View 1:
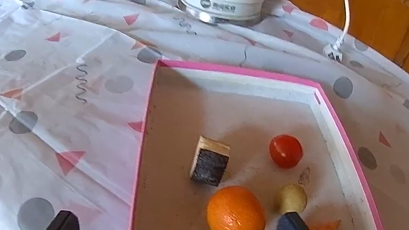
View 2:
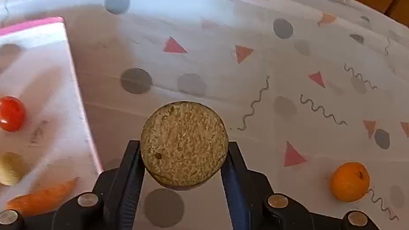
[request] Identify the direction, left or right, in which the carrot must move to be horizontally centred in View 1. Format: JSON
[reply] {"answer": "left"}
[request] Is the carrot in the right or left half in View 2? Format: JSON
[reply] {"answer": "left"}
